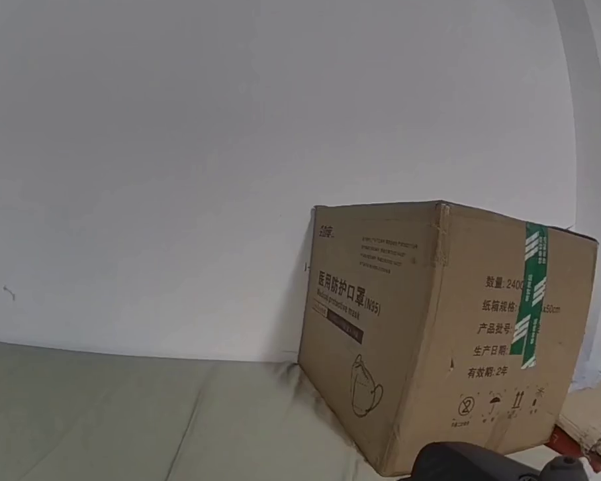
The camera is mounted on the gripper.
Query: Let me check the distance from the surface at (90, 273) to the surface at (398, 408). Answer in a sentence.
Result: The estimated distance from the surface at (398, 408) to the surface at (90, 273) is 88.4 centimeters.
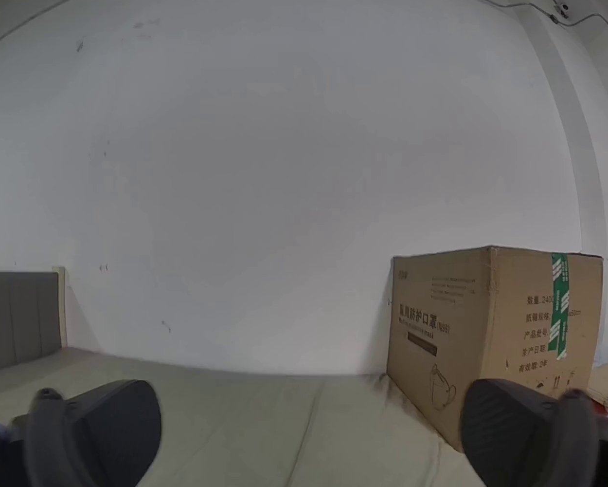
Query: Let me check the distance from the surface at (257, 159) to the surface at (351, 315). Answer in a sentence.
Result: The estimated distance from the surface at (351, 315) to the surface at (257, 159) is 75.1 centimeters.
